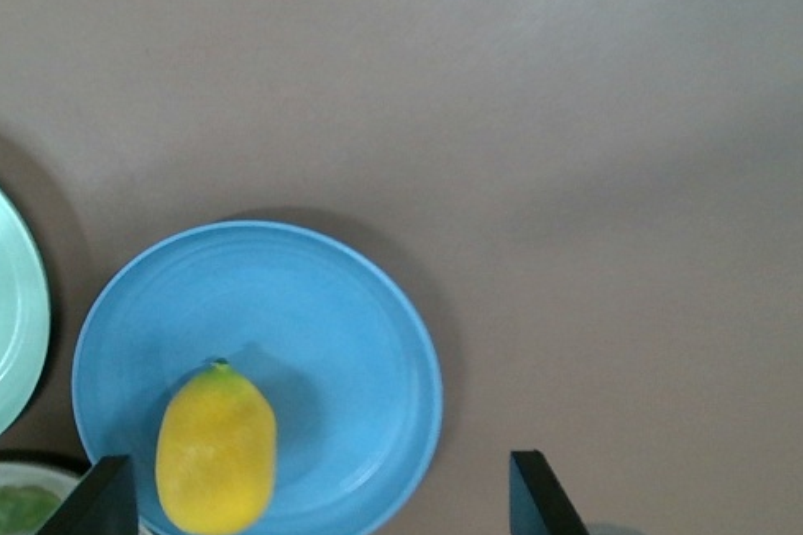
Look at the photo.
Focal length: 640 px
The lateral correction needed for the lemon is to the left.
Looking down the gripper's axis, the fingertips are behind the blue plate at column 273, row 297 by 0.180 m.
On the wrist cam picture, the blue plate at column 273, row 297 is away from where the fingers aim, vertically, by 0.003 m up.
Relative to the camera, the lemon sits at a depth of 0.296 m.
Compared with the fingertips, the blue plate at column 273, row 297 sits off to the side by 0.038 m to the left.
